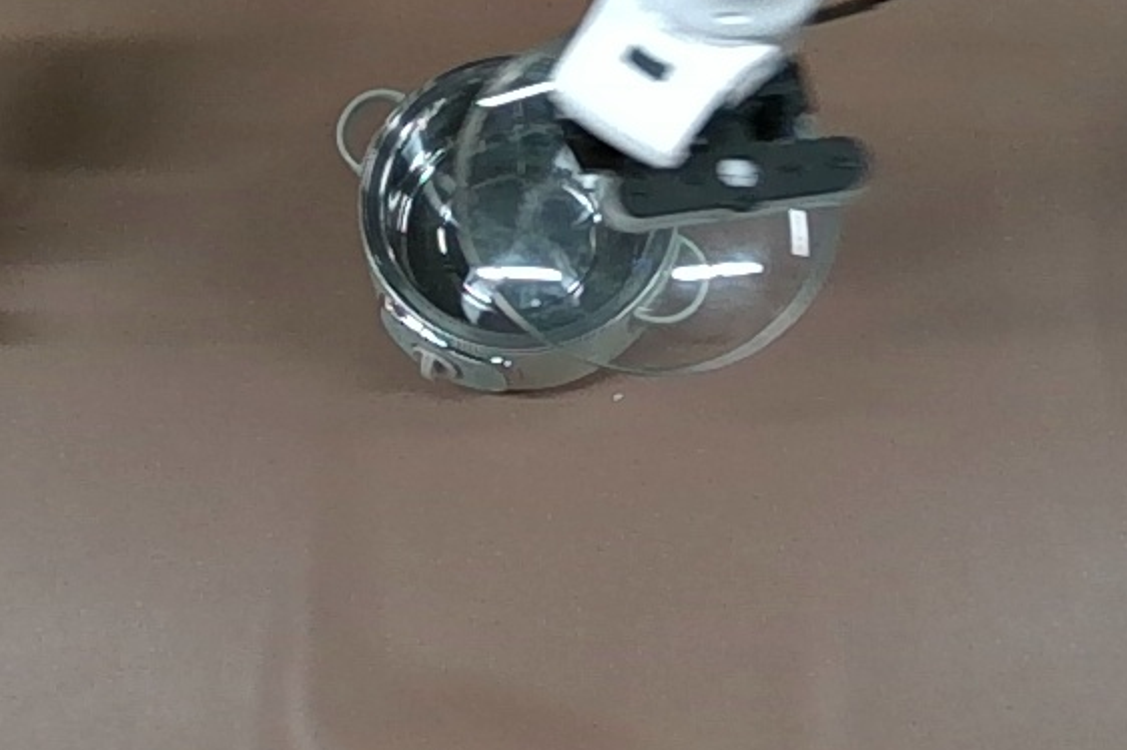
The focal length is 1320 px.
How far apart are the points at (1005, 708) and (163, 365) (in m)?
0.702
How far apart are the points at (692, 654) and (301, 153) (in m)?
0.519
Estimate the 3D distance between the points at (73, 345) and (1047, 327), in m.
0.799
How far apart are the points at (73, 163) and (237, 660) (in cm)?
44.2
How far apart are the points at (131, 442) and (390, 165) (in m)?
0.312
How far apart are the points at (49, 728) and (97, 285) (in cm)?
34.6
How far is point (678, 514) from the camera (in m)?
1.030
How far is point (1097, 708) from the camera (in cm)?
97.7
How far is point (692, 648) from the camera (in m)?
0.995
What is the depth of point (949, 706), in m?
0.978
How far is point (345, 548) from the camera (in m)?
1.027
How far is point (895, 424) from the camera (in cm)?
104.9
